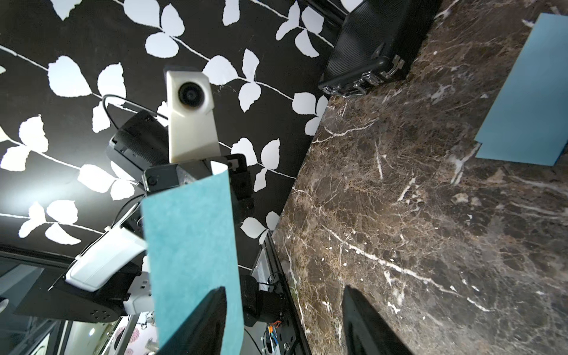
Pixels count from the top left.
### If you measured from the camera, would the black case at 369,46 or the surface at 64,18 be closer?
black case at 369,46

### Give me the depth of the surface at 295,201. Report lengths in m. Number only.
0.648

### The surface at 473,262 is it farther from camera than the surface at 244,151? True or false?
False.

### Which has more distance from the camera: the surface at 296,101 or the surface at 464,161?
surface at 296,101

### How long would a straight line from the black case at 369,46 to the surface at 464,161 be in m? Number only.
0.294

